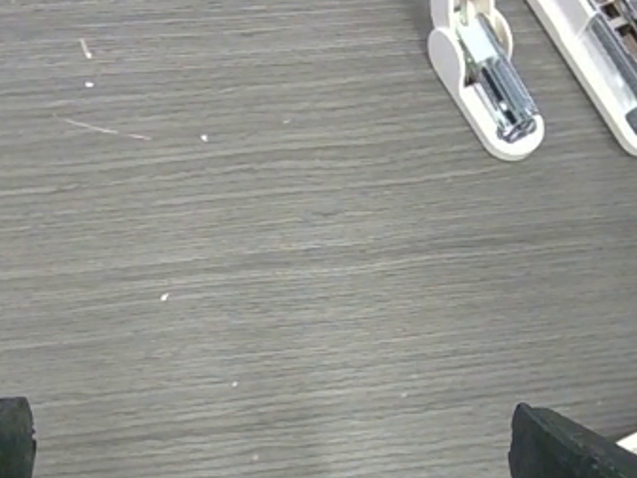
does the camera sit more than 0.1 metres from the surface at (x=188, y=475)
yes
